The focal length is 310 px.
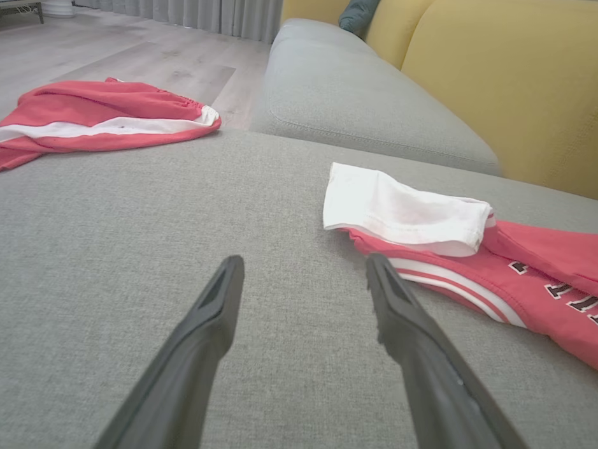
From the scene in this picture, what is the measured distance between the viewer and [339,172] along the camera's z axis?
278 millimetres

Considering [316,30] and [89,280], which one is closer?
[89,280]

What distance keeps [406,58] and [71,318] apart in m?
1.659

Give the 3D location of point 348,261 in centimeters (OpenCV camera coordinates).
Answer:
(3.9, 2.9, 24.3)

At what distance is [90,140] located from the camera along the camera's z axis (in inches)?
12.42

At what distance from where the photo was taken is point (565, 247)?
280 mm

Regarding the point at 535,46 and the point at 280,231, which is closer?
the point at 280,231

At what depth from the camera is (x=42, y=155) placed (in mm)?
308

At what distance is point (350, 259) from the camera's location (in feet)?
0.800

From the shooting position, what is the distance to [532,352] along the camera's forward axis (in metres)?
0.207

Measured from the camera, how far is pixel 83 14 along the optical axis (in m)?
2.858

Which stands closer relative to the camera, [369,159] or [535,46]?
[369,159]

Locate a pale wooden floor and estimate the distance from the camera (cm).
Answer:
(23, 51), 170.3 cm

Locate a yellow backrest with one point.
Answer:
[563,76]

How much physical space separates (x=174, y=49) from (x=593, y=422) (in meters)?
2.851

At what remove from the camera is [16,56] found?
1.615 metres

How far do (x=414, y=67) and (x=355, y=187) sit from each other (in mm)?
1354

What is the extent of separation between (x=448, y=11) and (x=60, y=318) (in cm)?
148.7

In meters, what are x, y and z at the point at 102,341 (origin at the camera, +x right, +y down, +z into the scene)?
(-0.108, 0.064, 0.167)
